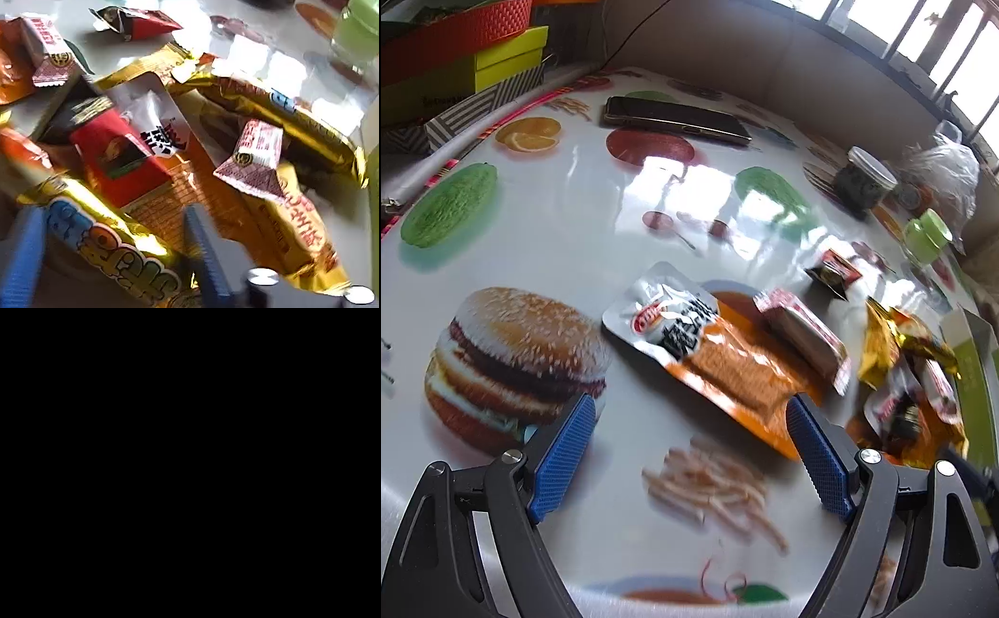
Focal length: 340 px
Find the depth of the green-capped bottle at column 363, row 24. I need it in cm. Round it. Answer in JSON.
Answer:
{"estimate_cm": 27}
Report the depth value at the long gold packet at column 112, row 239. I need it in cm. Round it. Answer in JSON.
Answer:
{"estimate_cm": 11}
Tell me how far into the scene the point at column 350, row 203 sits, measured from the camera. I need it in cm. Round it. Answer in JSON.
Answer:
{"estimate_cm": 19}
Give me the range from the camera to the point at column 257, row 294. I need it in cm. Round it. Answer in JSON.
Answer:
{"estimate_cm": 8}
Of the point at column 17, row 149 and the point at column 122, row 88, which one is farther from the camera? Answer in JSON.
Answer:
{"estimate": "point at column 122, row 88"}
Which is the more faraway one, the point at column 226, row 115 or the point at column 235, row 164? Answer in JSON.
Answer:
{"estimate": "point at column 226, row 115"}
